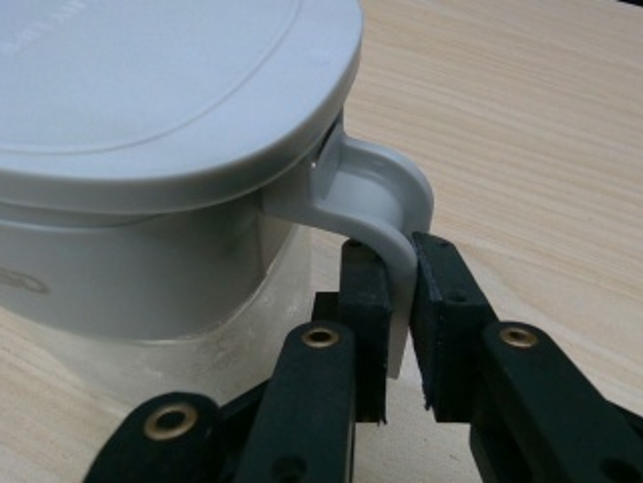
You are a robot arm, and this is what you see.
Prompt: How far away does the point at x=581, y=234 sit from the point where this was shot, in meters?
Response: Around 0.200 m.

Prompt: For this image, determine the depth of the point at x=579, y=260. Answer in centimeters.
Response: 19.0 cm or so.

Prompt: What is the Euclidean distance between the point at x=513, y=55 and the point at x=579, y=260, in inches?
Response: Straight line: 7.1 in.

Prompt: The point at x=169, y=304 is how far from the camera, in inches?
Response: It's roughly 3.8 in from the lens.

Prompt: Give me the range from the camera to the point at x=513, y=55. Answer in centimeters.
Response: It's roughly 30.0 cm from the lens.

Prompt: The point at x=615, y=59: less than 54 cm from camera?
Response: yes

